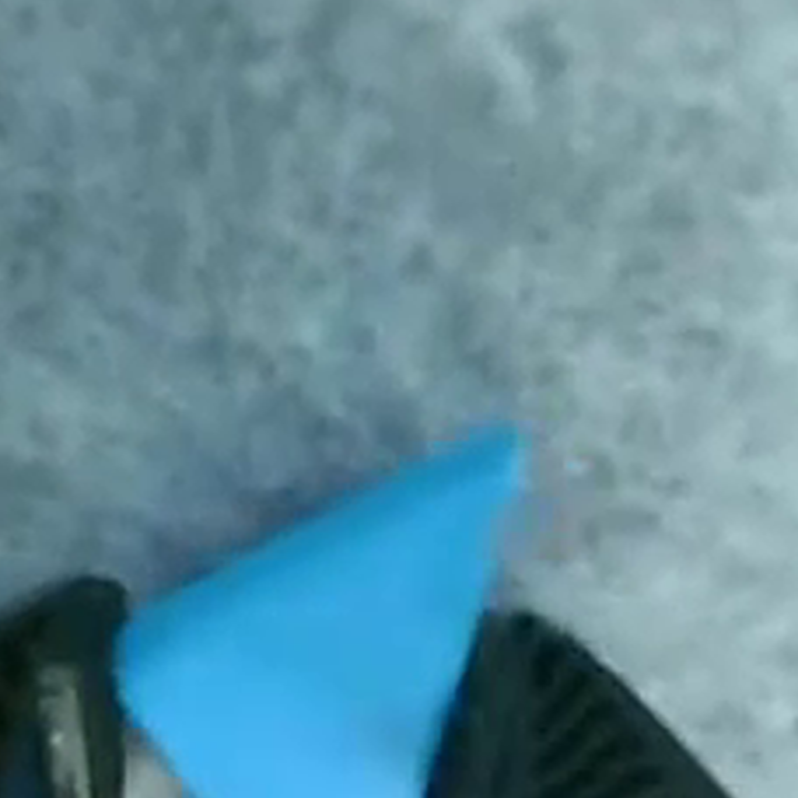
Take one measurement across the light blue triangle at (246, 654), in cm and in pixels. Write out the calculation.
Physical span ~ 2.3 cm
Endpoints: (131, 620), (446, 714)
Span in the image = sqrt((446 - 131)**2 + (714 - 620)**2) = 329 px
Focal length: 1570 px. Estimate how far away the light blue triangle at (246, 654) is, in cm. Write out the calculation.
Distance from the camera = focal length * physical span / span in the image = 1570 * 2.3 / 329 = 11.0 cm
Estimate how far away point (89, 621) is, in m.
0.109
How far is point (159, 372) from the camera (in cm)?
11.2
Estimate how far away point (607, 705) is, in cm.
10.6
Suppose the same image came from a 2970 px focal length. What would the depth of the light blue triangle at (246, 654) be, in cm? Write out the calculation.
Distance from the camera = focal length * physical span / span in the image = 2970 * 2.3 / 329 = 20.8 cm
